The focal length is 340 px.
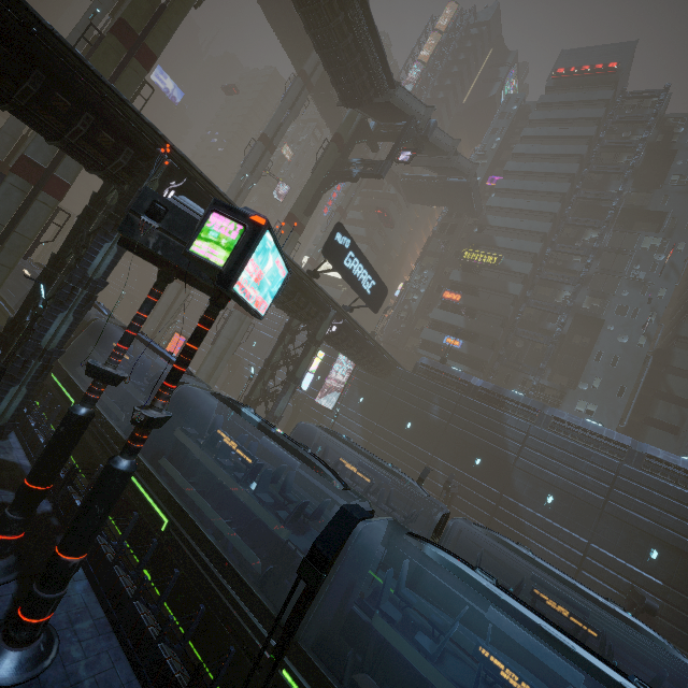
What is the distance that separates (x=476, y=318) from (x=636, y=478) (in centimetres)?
2338

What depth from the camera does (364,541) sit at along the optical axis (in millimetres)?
8484

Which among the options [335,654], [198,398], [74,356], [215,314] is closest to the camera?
[215,314]

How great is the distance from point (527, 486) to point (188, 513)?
2590 cm

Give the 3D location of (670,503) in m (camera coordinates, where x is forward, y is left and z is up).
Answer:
(22.69, -21.52, -10.53)

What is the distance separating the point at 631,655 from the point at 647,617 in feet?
8.18

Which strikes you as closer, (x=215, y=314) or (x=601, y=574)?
(x=215, y=314)

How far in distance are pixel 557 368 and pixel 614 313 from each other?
8.77 meters

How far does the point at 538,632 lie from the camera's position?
6.48m

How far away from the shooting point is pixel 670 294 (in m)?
37.3

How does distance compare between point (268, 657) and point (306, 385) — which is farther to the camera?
point (306, 385)

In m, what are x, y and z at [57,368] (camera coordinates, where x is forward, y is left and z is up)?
(16.47, 13.72, -1.16)

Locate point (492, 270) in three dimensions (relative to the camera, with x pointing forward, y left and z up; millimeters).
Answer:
(44531, -19274, 9532)

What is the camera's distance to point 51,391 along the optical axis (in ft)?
52.5

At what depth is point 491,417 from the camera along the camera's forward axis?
29.4 m

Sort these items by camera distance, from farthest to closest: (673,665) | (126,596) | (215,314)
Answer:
(673,665) → (126,596) → (215,314)

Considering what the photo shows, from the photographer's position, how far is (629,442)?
82.9 feet

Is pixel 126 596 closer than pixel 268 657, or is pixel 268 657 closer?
pixel 268 657

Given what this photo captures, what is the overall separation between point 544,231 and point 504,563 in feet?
122

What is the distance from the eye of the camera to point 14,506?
7.81 metres

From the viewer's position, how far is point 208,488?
39.4ft

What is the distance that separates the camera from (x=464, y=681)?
283 inches

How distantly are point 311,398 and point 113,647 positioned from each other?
101 feet
